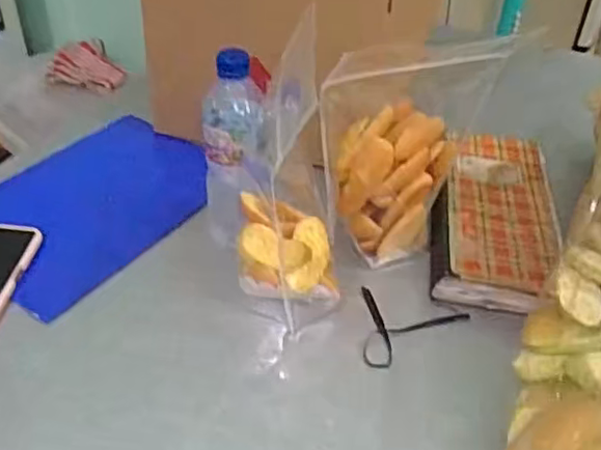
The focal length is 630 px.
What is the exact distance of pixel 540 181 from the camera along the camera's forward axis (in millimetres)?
804

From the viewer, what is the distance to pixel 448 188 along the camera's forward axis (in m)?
0.774

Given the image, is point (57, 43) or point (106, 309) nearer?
point (106, 309)

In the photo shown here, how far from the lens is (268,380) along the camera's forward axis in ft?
1.939

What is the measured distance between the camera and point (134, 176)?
0.858m

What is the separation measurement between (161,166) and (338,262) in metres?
0.314

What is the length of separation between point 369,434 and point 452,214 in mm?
289

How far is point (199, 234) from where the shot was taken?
71.7 centimetres

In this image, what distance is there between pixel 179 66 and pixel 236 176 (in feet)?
0.977

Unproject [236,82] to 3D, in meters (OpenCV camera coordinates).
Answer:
(-0.063, -0.139, 0.616)

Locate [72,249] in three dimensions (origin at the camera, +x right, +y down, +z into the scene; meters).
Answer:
(-0.269, 0.029, 0.737)

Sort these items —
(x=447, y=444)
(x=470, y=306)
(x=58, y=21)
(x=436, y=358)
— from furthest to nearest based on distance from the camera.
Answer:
(x=58, y=21), (x=470, y=306), (x=436, y=358), (x=447, y=444)

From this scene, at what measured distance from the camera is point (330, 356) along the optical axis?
0.613 meters

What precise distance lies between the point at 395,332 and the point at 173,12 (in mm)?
511

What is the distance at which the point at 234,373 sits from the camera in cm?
59.8

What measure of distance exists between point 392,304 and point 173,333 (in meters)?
0.226

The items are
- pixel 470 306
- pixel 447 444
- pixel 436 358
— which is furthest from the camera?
pixel 470 306

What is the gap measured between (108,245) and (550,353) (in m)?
0.501

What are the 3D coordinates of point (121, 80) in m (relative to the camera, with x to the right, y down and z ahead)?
(-0.328, -0.266, 1.152)

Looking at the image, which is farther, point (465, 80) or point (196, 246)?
point (196, 246)

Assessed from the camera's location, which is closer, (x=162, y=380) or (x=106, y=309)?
(x=162, y=380)

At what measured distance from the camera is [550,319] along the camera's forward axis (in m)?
0.537

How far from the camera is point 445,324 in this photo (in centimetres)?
64.6
